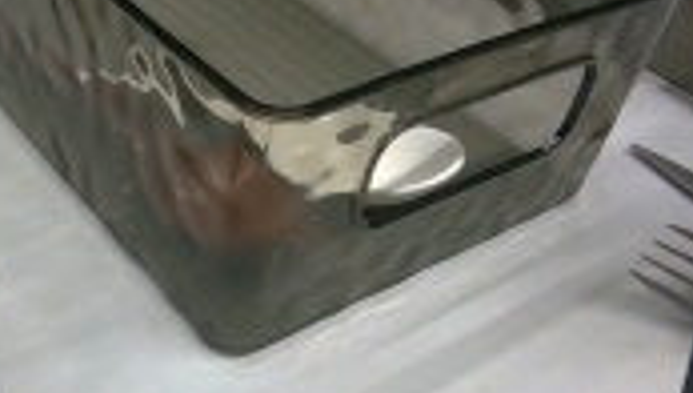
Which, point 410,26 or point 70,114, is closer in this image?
point 70,114

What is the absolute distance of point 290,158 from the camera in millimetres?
188

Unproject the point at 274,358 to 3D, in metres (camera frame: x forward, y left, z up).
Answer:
(0.227, 0.019, -0.042)

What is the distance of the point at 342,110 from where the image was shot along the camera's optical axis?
0.616ft

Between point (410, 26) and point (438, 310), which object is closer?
point (438, 310)

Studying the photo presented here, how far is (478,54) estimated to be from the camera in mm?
213

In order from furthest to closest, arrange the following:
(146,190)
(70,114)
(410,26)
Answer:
1. (410,26)
2. (70,114)
3. (146,190)

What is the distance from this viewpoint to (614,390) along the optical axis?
0.246m

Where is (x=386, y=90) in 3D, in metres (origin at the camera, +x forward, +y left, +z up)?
(0.195, -0.007, 0.022)

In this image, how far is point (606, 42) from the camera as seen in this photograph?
0.254m

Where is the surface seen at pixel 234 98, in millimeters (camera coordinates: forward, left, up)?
(181, 23, 20)

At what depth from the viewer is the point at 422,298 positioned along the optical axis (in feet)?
0.846

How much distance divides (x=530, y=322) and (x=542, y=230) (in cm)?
4.4

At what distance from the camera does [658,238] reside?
0.304 m

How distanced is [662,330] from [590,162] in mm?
60

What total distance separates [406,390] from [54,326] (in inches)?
3.69

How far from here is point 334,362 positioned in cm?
23.1

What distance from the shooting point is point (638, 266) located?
0.951 feet

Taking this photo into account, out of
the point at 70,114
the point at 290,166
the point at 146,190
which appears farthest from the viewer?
the point at 70,114

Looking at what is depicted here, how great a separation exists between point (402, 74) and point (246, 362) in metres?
0.082

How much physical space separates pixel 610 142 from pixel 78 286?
20.5 cm

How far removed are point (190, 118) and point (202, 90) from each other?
0.010m

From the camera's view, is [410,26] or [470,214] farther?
[410,26]
